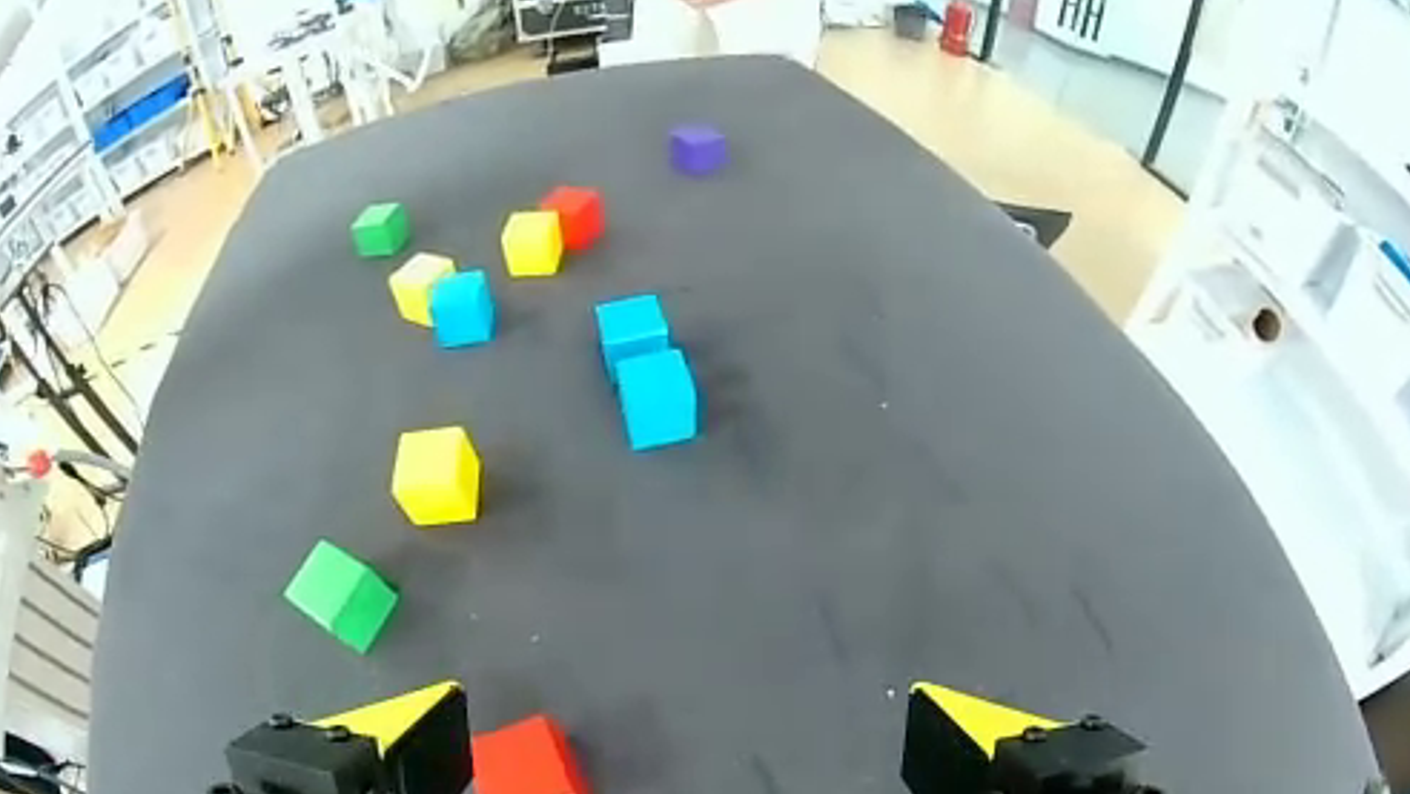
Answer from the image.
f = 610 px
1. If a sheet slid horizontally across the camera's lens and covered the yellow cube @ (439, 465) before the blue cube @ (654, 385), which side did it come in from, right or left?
left
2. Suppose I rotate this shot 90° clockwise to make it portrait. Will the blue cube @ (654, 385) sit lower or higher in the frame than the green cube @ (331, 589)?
lower
